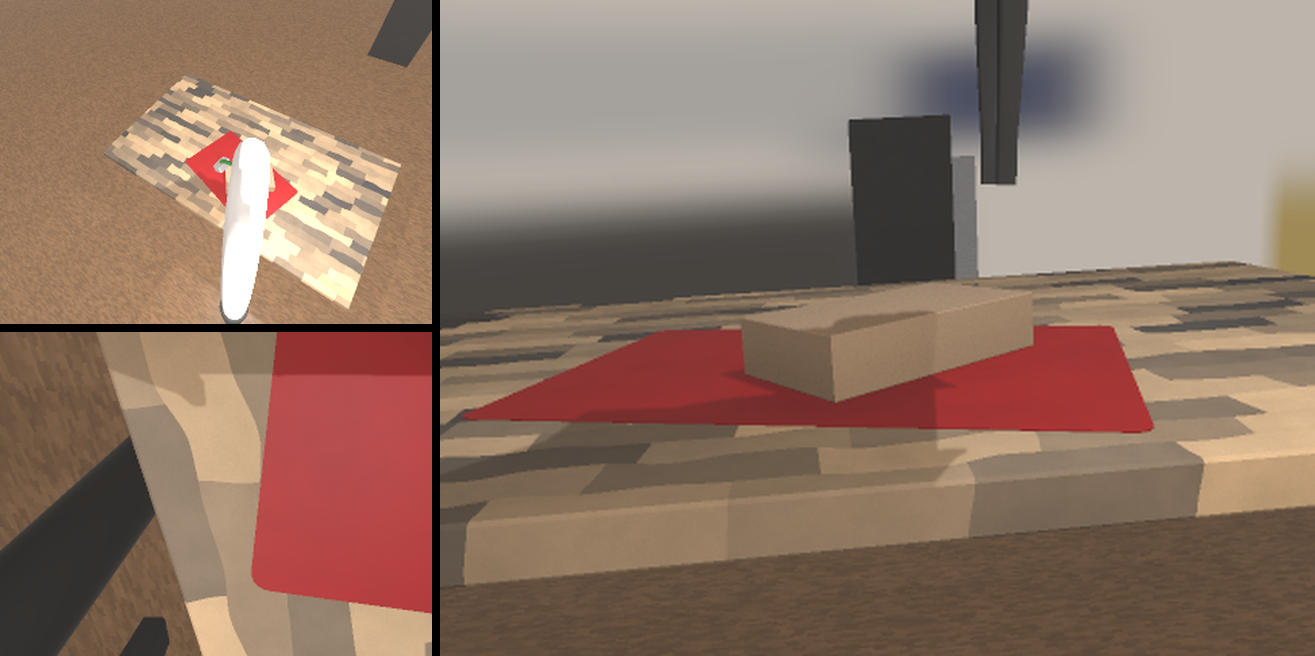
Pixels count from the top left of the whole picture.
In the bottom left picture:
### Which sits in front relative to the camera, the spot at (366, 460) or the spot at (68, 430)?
Looks like the spot at (366, 460).

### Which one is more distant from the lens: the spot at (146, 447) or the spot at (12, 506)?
That would be the spot at (12, 506).

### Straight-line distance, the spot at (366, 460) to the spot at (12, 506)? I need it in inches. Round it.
Roughly 44 inches.

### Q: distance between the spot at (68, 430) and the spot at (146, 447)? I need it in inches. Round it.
Around 37 inches.

